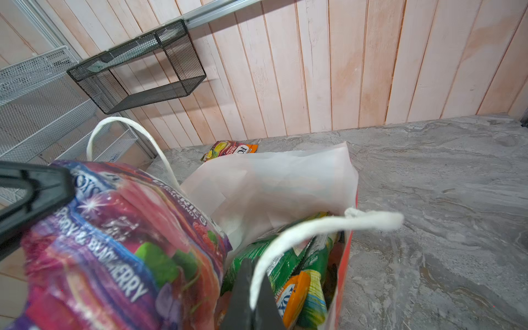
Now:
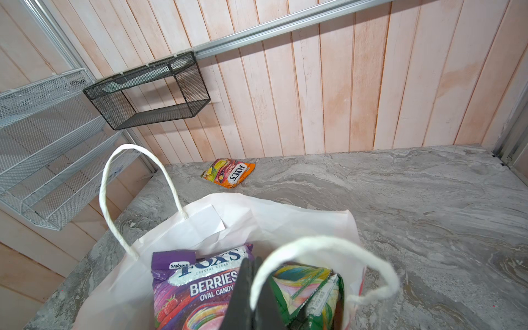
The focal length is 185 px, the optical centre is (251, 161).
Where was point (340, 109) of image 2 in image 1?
[350, 80]
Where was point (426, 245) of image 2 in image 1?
[445, 225]
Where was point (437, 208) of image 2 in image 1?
[457, 185]
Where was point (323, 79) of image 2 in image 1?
[331, 45]
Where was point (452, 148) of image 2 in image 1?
[474, 118]
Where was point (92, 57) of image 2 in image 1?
[75, 33]
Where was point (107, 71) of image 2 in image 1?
[93, 49]
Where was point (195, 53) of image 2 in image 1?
[186, 21]
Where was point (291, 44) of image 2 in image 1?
[295, 5]
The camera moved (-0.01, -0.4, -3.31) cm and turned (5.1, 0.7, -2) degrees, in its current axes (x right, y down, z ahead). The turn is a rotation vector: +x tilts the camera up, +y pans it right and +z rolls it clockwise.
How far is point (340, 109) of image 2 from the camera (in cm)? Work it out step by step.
Match in image 1: (350, 80)
Lens distortion: small
Corrected for the turn = (350, 80) rotated by (-5.1, -0.7, 2) degrees = (346, 103)
Parallax in x = 346 - 340 = 6 px, too small to triangulate
Depth ≈ 52.9 cm
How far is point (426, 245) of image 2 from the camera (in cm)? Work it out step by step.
Match in image 1: (445, 225)
Lens distortion: small, but non-square pixels can throw off triangulation
Depth ≈ 35.0 cm
